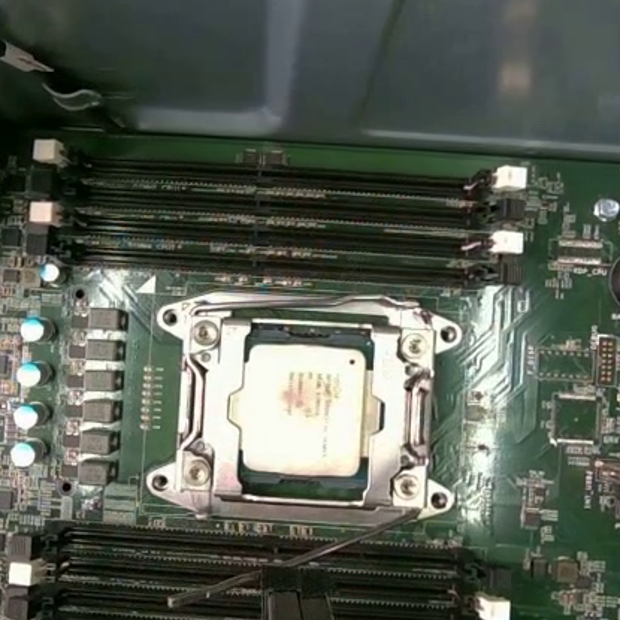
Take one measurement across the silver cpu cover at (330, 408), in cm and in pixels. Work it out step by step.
Real size ~ 8.2 cm
Edge pixels: (181, 400), (430, 414)
Size in the image = sqrt((430 - 181)**2 + (414 - 400)**2) = 249 px
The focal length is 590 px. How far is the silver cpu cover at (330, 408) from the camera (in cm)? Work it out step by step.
Distance = focal length * real size / size in the image = 590 * 8.2 / 249 = 19.4 cm
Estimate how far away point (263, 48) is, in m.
0.152
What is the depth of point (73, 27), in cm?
14.9
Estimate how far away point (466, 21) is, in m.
0.131
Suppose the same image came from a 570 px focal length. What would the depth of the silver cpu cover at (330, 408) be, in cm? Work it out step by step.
Distance = focal length * real size / size in the image = 570 * 8.2 / 249 = 18.8 cm
